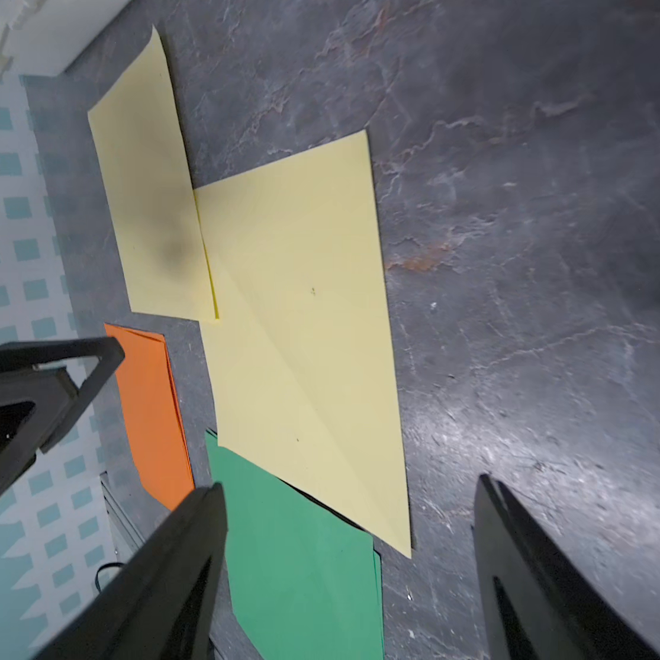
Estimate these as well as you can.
> Report the horizontal and vertical correction that brings the gripper in line with the pale yellow sheet located at (x=135, y=131). Report lengths in millimetres.
Adjust 173mm to the left and 53mm up.
> What's the along-axis gap between the gripper tips and the pale yellow sheet located at (x=135, y=131) in millimetres?
284mm ahead.
